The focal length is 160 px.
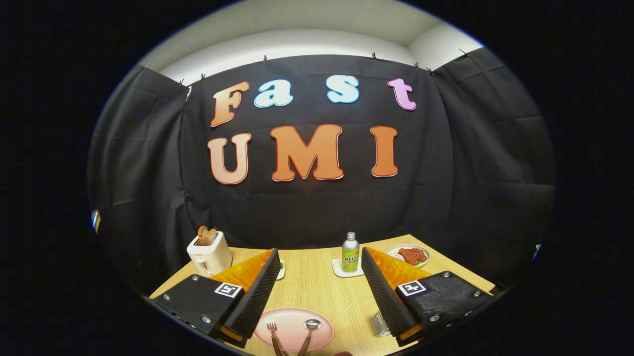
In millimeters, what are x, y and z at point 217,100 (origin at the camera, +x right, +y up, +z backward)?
(-665, 626, -743)

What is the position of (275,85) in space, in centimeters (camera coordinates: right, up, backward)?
(-26.1, 65.5, -74.1)

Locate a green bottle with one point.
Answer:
(349, 253)

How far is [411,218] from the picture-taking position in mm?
836

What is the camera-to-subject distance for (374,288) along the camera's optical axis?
3.53 inches

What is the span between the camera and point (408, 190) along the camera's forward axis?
0.812m

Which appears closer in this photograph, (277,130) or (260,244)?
(277,130)

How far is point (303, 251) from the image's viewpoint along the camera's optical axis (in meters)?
0.709

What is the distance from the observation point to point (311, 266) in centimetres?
57.8

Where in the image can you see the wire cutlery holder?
(379, 325)

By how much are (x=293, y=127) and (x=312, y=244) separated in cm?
70.4

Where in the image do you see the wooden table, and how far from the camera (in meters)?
(317,291), 0.415 meters

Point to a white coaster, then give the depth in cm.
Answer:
(339, 270), 52.8 cm

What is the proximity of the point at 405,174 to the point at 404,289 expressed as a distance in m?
0.863

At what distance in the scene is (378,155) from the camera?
787 mm

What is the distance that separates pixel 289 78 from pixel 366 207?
37.17 inches

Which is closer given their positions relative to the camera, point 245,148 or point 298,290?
point 298,290

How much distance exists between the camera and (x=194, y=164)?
2.576 ft

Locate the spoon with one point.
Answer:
[311,327]

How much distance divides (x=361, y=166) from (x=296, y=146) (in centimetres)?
33.8

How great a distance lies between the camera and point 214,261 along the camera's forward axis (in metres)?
0.406

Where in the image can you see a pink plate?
[287,328]
